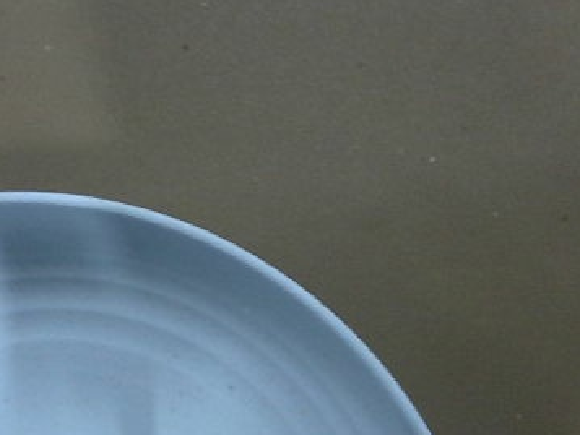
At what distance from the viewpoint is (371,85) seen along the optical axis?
0.206 meters

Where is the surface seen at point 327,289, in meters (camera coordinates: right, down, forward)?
(0.010, 0.020, 0.207)

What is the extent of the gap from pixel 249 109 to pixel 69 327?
0.078 m

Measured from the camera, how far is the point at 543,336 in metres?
0.202

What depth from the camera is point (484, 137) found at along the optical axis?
20.4 centimetres

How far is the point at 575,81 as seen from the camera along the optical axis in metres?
0.203

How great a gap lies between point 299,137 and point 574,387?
0.329 ft

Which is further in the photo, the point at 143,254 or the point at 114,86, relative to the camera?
the point at 114,86

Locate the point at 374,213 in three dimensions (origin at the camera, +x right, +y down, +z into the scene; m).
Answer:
(0.023, -0.001, 0.206)

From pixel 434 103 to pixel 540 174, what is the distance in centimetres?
3.4

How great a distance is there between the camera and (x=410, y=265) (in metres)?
0.205

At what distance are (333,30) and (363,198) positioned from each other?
4.7cm

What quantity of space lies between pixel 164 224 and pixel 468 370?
0.300 feet

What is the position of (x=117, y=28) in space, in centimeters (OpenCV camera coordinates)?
(-4.8, -5.3, 21.1)

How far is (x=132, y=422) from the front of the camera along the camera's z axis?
8.05 inches

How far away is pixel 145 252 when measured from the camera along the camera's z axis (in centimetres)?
18.8

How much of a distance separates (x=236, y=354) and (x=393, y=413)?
4.6 centimetres

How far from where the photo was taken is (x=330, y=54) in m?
0.207

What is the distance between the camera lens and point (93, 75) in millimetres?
211
